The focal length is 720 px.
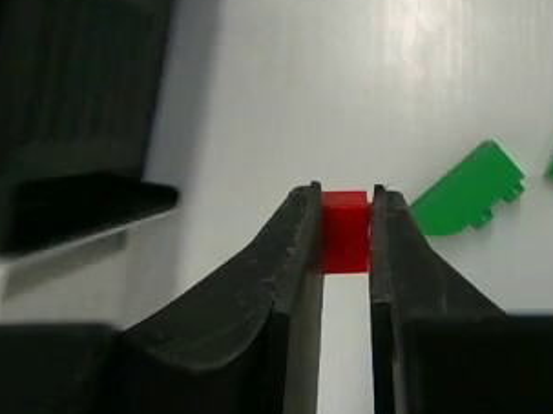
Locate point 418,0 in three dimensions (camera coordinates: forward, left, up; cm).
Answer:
(29.7, -6.1, 8.9)

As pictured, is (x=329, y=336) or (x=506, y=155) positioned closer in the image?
(x=506, y=155)

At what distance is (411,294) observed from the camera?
8.9 centimetres

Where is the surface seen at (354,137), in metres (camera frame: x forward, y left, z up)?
(0.310, -0.034, 0.030)

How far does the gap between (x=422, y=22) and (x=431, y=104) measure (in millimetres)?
36

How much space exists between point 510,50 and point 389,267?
220 mm

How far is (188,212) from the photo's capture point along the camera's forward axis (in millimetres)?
332

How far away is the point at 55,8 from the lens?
21.0 cm

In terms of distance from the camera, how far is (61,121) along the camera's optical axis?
23.1cm

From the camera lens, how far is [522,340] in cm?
3.3

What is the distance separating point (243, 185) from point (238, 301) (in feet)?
0.769

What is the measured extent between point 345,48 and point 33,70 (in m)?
0.145

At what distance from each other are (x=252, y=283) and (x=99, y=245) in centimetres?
19.3

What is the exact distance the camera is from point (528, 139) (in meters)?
0.291

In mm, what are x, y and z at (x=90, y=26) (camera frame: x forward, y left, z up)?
(236, 60, 59)

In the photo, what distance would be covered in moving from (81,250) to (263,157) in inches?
3.65

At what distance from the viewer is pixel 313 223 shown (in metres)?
0.126

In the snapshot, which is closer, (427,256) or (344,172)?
(427,256)

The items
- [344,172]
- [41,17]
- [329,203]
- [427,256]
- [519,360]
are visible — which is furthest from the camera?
[344,172]

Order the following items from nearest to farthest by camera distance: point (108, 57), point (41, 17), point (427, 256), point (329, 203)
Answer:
1. point (427, 256)
2. point (329, 203)
3. point (41, 17)
4. point (108, 57)

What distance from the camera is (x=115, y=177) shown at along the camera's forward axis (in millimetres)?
295

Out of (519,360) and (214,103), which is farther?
(214,103)

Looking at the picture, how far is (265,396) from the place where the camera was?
0.247 feet
